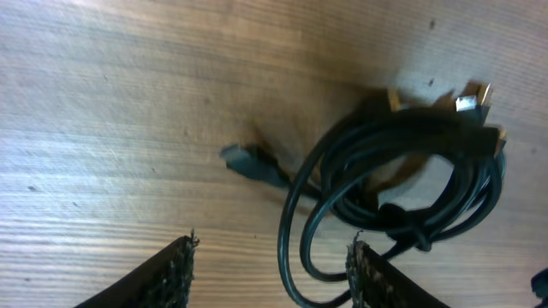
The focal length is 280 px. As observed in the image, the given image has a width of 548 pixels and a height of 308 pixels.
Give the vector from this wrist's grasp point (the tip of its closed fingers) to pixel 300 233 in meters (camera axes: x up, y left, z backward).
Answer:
(-0.027, -0.021, -0.121)

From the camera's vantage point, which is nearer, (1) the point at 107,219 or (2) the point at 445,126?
(2) the point at 445,126

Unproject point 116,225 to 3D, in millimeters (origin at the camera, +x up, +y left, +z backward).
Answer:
(-47, 104, -182)

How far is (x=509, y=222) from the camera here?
0.865ft

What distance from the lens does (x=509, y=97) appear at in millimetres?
193

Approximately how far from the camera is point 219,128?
0.164 meters

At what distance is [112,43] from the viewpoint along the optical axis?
5.25 inches

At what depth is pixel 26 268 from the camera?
0.184m

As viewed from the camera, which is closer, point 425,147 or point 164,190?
point 425,147

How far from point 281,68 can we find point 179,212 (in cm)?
11.5

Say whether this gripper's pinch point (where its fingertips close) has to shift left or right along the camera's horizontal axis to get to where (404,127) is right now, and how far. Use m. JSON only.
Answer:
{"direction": "right", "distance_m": 0.071}

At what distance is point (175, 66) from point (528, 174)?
29.2 cm

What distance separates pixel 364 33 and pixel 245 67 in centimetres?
6.9

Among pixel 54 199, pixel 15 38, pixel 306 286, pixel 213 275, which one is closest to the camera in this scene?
pixel 15 38

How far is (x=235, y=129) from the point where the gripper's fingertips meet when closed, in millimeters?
89

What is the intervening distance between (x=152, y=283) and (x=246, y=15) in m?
0.125

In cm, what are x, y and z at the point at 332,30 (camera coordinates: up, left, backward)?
(6.8, -3.2, -15.0)

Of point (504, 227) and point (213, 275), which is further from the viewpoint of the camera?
point (504, 227)

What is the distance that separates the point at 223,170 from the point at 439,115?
0.128 meters

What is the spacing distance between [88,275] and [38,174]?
8.6 cm

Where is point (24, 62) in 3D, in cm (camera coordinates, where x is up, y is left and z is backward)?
(4.4, 11.8, -13.0)

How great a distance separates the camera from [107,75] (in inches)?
5.49

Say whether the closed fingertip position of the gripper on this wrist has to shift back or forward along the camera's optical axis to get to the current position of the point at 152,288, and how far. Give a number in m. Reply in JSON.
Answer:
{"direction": "back", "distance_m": 0.030}

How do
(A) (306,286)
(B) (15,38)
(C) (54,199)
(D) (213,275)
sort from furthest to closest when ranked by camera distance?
(A) (306,286) → (D) (213,275) → (C) (54,199) → (B) (15,38)

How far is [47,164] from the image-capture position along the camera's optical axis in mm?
155

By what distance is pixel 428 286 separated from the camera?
28.8 centimetres

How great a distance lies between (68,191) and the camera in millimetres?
164
